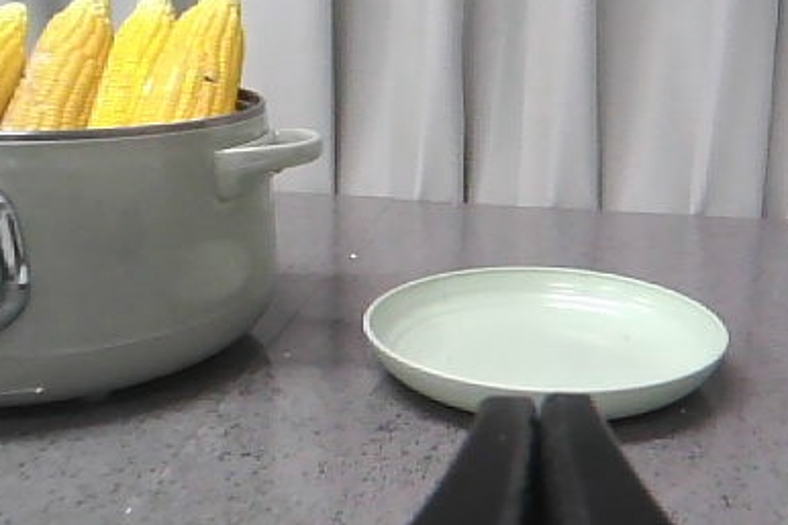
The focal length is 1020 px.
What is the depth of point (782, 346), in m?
0.611
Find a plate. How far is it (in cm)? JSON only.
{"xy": [466, 336], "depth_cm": 57.3}
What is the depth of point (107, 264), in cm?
45.2
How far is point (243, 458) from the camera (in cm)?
44.2
